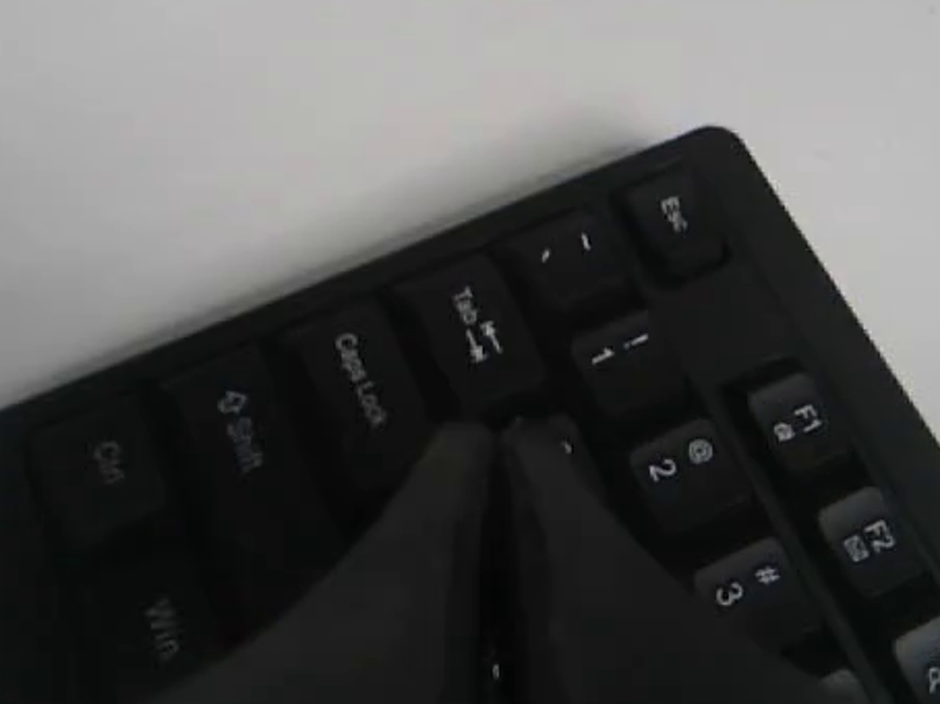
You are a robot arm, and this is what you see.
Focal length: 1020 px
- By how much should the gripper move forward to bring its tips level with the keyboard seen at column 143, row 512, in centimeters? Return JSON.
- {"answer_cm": 2.5}
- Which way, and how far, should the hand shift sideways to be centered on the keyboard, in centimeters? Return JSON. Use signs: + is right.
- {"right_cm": -5.0}
